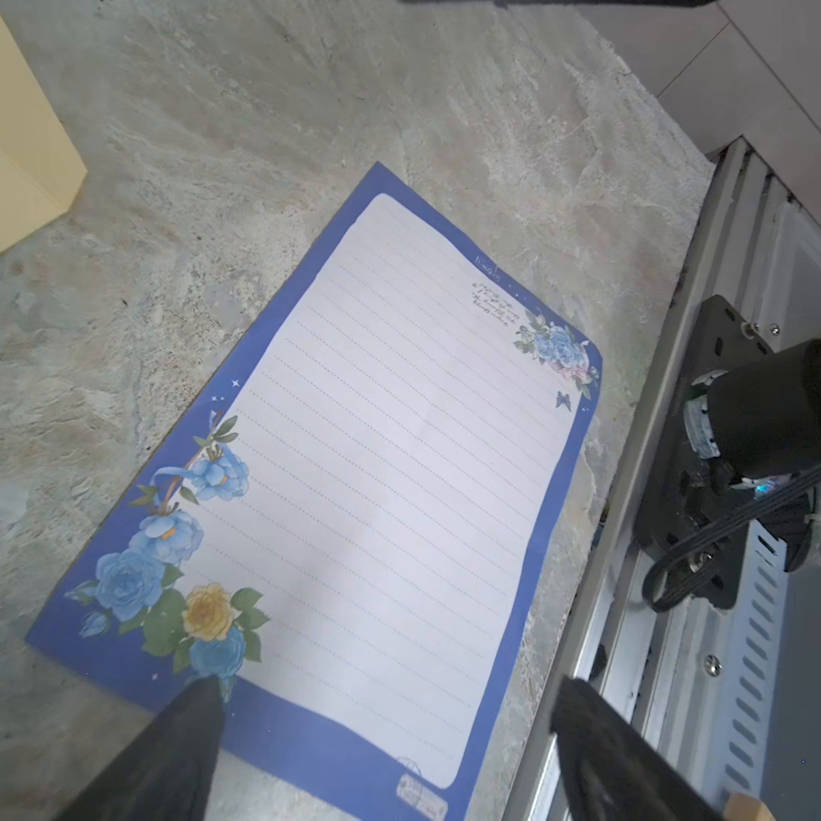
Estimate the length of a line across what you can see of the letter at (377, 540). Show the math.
True size ~ 25.6 cm
Edges: (225, 749), (548, 308)
Size in the image = sqrt((548 - 225)**2 + (749 - 308)**2) = 547 px
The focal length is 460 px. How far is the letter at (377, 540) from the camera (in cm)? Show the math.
Depth = focal length * true size / size in the image = 460 * 25.6 / 547 = 21.5 cm
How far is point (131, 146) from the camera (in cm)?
19.6
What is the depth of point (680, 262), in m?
0.35
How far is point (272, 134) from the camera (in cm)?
22.7
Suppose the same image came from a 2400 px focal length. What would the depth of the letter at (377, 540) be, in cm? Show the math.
Depth = focal length * true size / size in the image = 2400 * 25.6 / 547 = 112.3 cm
